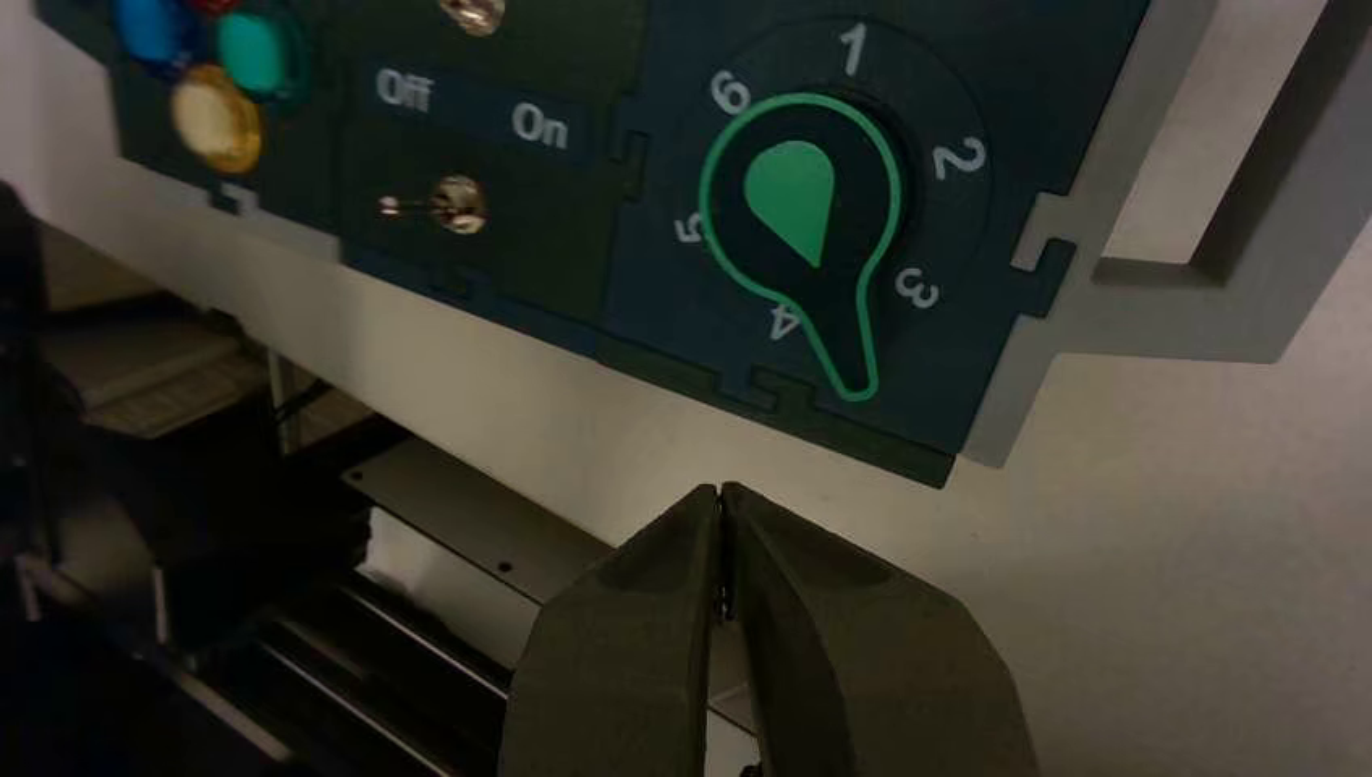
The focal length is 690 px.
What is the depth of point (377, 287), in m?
0.342
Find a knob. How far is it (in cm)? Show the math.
Location: (800, 227)
Edges: (702, 227), (885, 255)
Size in the image = √((885 - 702)² + (255 - 227)²) = 185 px
True size ≈ 3.8 cm
Distance = focal length × true size / size in the image = 690 × 3.8 / 185 = 14.2 cm
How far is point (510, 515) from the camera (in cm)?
54.0
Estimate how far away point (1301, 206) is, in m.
0.123
